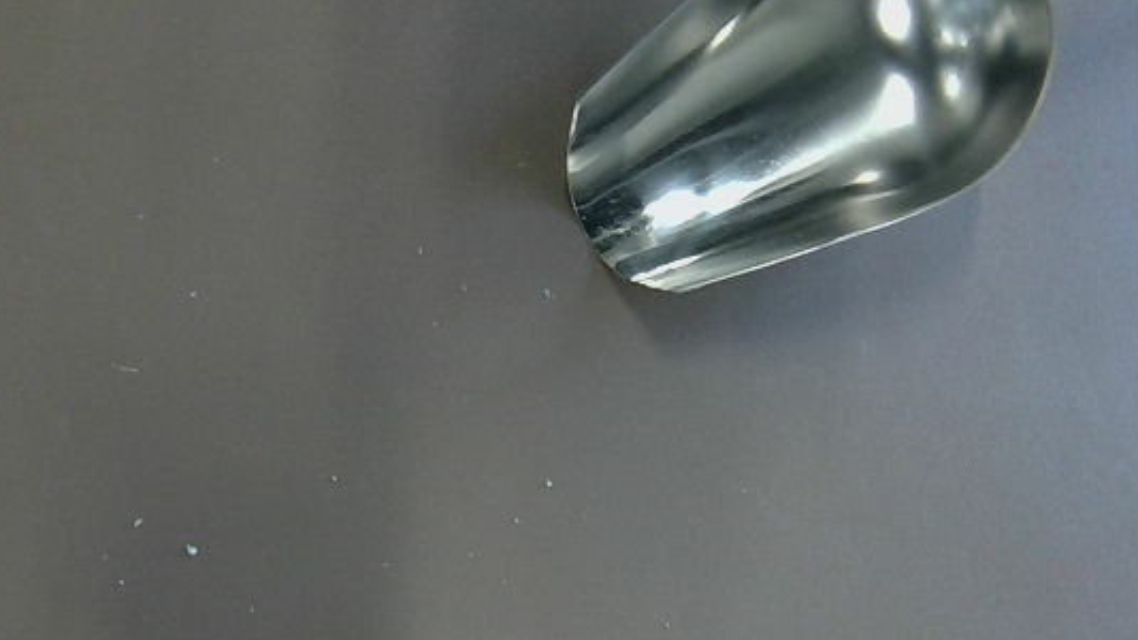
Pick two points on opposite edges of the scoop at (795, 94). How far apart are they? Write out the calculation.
Actual size ≈ 14.9 cm
Opposite edges: (566, 175), (1048, 6)
Size in pixels = √((1048 − 566)² + (175 − 6)²) = 511 px
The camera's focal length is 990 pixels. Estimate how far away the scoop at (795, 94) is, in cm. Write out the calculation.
Depth = focal length × actual size / size in pixels = 990 × 14.9 / 511 = 28.9 cm
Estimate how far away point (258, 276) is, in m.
0.32
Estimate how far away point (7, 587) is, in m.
0.32
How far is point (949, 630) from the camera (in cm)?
33.2
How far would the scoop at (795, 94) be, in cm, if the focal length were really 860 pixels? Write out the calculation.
Depth = focal length × actual size / size in pixels = 860 × 14.9 / 511 = 25.1 cm
